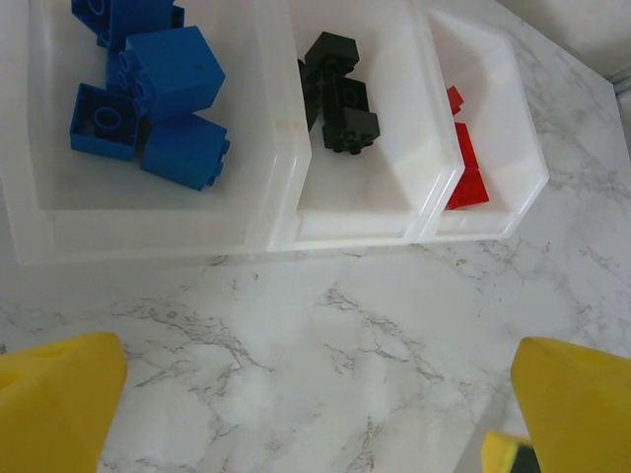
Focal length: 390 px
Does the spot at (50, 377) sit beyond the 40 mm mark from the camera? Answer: yes
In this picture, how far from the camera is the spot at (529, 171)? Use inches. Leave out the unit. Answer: 12.7
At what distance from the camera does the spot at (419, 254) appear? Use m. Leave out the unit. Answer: 0.333
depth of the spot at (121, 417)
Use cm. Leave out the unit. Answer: 19.9
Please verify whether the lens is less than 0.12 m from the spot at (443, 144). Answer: no
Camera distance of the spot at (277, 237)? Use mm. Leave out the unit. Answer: 227
